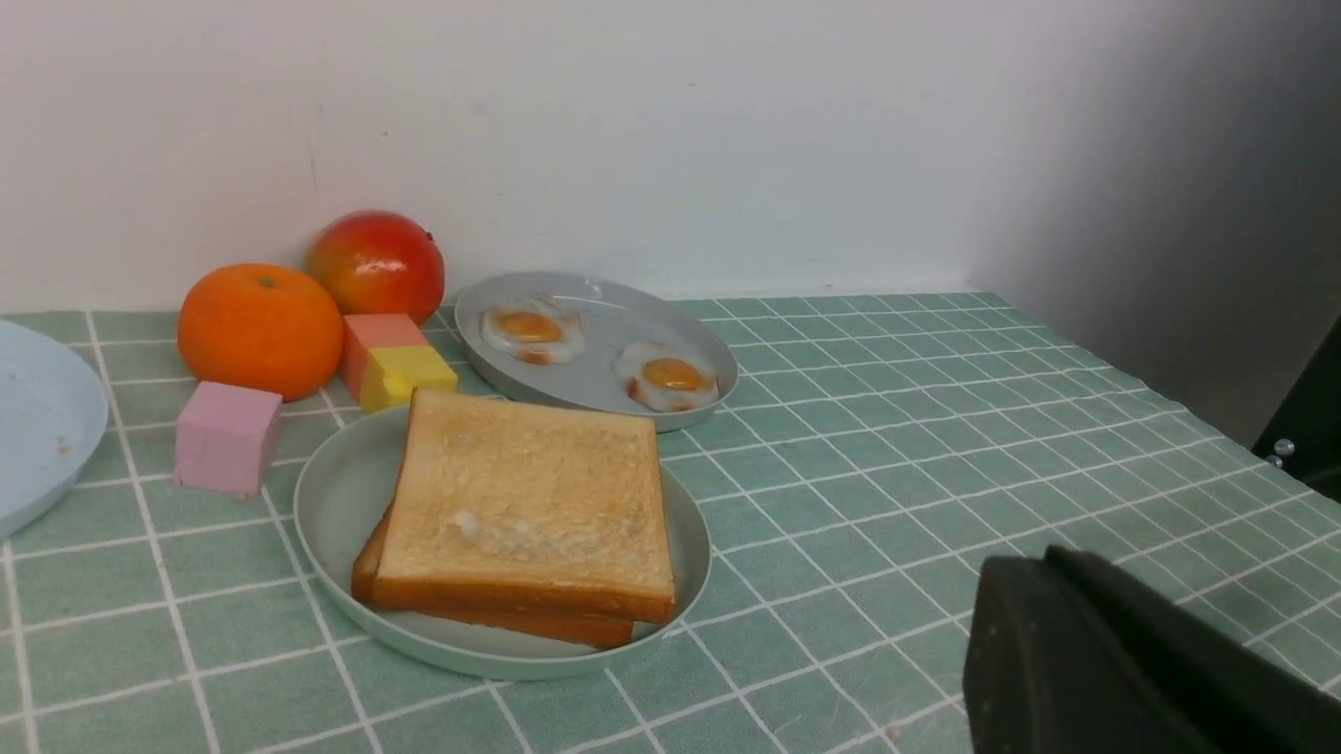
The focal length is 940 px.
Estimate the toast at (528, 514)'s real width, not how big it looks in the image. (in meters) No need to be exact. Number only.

0.12

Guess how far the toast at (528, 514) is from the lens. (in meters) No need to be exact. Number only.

0.40

